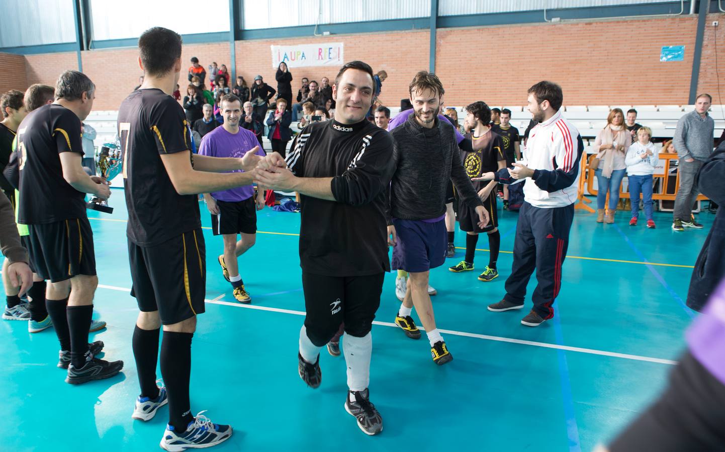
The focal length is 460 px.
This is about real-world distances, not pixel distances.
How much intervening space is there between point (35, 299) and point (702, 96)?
977 cm

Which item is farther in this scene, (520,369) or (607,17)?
(607,17)

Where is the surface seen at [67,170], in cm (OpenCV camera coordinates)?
(-194, -37, 303)

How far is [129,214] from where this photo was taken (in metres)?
2.46

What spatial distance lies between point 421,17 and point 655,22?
6821 mm

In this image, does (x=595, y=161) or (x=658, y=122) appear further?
(x=658, y=122)

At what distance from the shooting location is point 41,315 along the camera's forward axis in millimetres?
4109

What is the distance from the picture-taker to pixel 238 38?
56.3 feet

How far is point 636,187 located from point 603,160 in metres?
0.80

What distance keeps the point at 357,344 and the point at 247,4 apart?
1714 centimetres

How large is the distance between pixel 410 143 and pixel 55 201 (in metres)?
2.55

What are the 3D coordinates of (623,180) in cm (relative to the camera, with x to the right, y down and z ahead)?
(613, -107, 1080)

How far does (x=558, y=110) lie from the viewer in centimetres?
404

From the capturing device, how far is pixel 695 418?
0.62 m

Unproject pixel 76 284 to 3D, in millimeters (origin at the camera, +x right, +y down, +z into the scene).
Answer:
(-2016, 412, 3236)

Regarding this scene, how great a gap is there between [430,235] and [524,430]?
148 cm

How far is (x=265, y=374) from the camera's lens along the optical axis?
3.35 meters

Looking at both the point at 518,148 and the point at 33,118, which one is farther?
the point at 518,148

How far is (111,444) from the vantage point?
2609mm

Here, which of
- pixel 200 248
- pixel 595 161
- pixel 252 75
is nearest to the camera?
pixel 200 248

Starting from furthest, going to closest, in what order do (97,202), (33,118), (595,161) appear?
(595,161) > (97,202) > (33,118)

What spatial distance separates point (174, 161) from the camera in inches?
88.6

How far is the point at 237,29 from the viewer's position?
17094 mm
